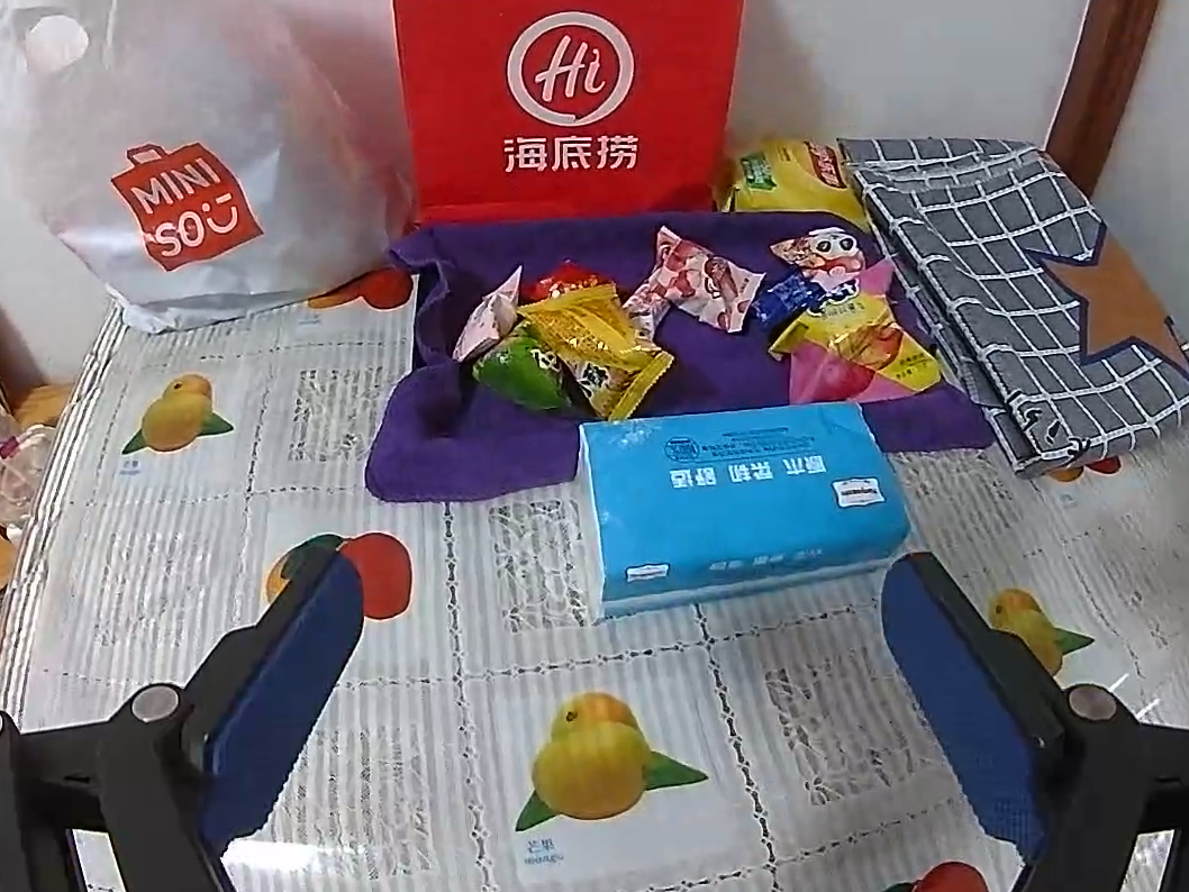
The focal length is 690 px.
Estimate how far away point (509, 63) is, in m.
0.419
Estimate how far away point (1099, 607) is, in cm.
33.5
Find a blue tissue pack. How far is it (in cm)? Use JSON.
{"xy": [724, 503], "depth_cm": 31.5}
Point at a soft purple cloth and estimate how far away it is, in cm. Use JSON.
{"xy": [450, 438], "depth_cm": 39.4}
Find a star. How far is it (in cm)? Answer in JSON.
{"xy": [1117, 311], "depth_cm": 48.6}
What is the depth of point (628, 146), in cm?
47.7
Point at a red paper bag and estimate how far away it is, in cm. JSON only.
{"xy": [568, 27], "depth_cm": 40.7}
